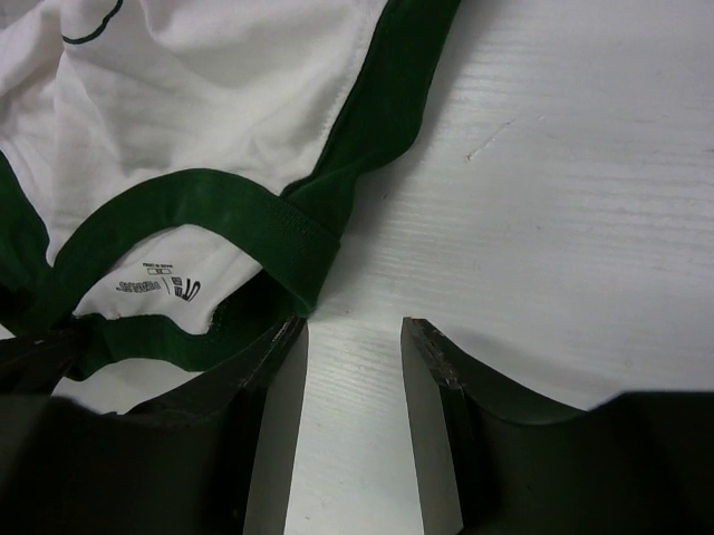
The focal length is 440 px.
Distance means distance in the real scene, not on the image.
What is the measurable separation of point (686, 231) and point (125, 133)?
0.761 ft

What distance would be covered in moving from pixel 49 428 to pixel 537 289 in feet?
0.518

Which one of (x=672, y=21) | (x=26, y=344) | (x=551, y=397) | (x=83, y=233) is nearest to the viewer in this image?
(x=672, y=21)

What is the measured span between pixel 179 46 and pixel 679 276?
200 millimetres

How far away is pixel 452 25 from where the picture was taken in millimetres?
159

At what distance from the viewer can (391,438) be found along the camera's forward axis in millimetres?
191

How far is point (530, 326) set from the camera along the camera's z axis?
164 millimetres

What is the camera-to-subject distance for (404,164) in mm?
172

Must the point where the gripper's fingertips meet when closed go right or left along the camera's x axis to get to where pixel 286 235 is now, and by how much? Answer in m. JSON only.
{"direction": "left", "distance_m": 0.024}

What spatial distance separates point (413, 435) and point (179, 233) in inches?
5.67

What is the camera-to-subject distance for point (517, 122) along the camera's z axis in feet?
0.512

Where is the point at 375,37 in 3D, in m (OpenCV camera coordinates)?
(0.007, -0.074, 0.142)

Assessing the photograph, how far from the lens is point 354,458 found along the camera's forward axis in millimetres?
199

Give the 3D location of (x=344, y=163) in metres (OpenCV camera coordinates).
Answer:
(-0.003, -0.038, 0.162)

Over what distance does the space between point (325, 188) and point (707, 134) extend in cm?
12.5

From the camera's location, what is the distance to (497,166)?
0.161m

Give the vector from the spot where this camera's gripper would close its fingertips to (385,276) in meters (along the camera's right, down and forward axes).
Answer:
(0.013, -0.016, 0.032)

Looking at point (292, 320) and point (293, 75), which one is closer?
point (292, 320)

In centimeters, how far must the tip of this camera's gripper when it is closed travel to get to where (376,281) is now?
3.8

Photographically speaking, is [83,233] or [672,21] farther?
[83,233]

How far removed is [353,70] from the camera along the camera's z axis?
0.502 ft

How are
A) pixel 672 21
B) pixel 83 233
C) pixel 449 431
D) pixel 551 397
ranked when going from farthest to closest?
1. pixel 83 233
2. pixel 551 397
3. pixel 672 21
4. pixel 449 431

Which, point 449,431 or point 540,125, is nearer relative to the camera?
point 449,431

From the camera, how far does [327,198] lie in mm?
159

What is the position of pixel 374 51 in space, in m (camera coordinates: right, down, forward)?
(0.007, -0.070, 0.144)

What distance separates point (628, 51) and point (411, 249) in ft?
0.322

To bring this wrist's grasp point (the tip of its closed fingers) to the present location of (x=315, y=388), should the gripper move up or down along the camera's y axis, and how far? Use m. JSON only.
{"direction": "down", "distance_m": 0.035}
